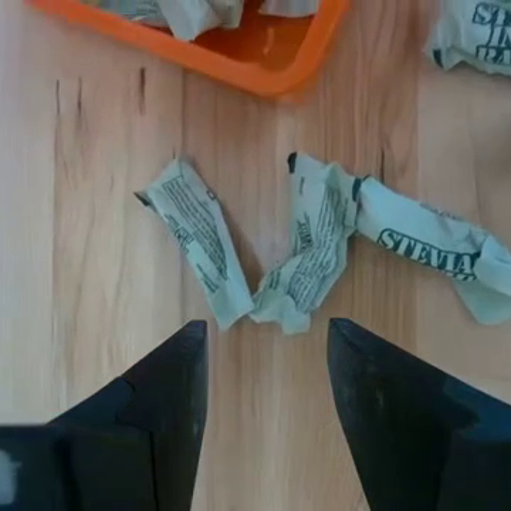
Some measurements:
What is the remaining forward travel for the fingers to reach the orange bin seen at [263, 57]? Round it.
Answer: Projected onto the approach axis, the distance from the fingertips to the orange bin seen at [263, 57] comes to 7 centimeters.
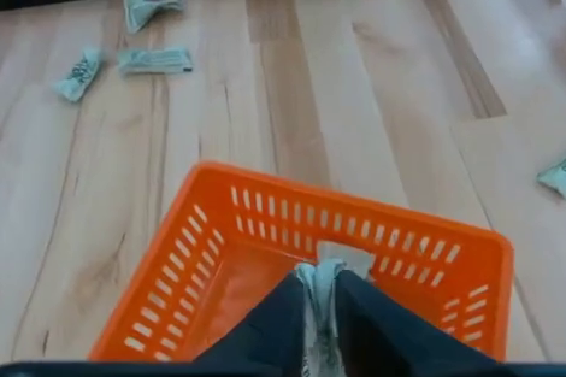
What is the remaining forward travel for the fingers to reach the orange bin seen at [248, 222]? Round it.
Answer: Projected onto the approach axis, the distance from the fingertips to the orange bin seen at [248, 222] comes to 11 centimeters.
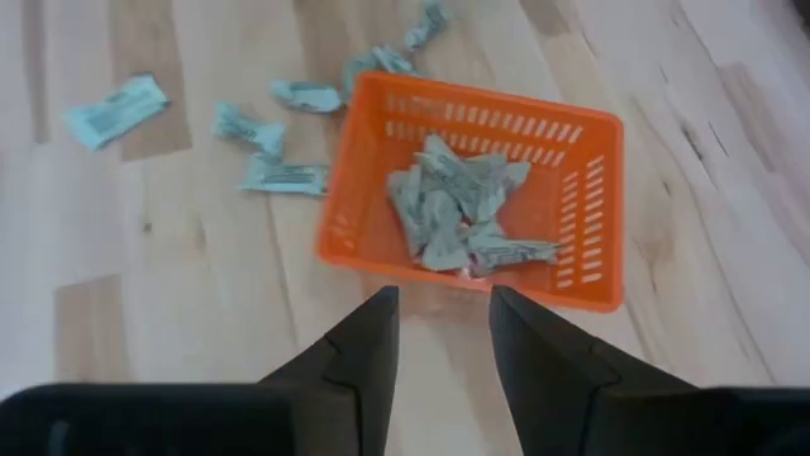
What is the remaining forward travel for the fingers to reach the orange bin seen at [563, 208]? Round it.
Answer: Projected onto the approach axis, the distance from the fingertips to the orange bin seen at [563, 208] comes to 16 centimeters.
